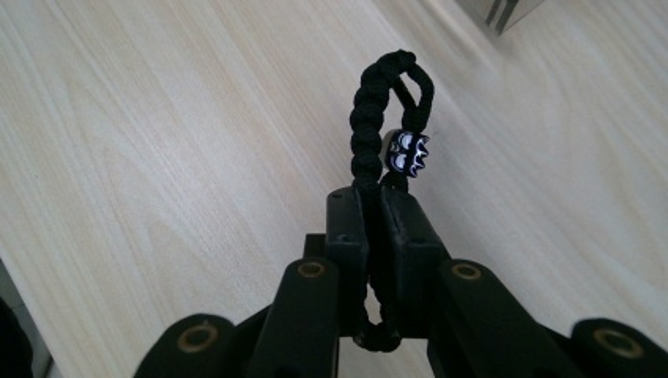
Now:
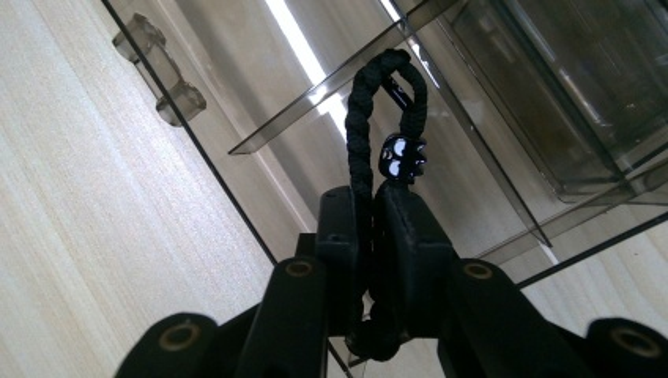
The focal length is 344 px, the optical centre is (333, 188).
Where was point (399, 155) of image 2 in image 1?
moved
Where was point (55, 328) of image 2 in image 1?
[210, 83]
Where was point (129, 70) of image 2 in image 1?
out of view
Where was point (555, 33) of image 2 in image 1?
out of view
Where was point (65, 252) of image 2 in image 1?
[217, 21]
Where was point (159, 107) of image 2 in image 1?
out of view
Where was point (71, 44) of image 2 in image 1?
out of view
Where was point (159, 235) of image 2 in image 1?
[298, 0]
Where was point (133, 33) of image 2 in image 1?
out of view
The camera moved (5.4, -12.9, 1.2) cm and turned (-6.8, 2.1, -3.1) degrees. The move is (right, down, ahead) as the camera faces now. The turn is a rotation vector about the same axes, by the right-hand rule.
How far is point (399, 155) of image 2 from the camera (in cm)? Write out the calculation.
Match in image 1: it moved, so can't triangulate
Estimated depth ≈ 8.9 cm
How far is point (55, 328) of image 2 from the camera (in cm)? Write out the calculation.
Match in image 1: (210, 83)
Lens distortion: small
With the camera's turn undone = (210, 83) rotated by (6.8, -2.1, 3.1) degrees = (197, 27)
Shift in y = 27 − 328 = -301 px
Pixels from centre = 27 − 188 = -161 px
Depth = (focal length × move down − pixels from centre × move ahead) ÷ shift = (344 × (-12.9) − (-161) × 1.2) ÷ (-301) = (-4437.6 − (-193.2)) ÷ (-301) = -4244.4 ÷ (-301) = 14.1 cm
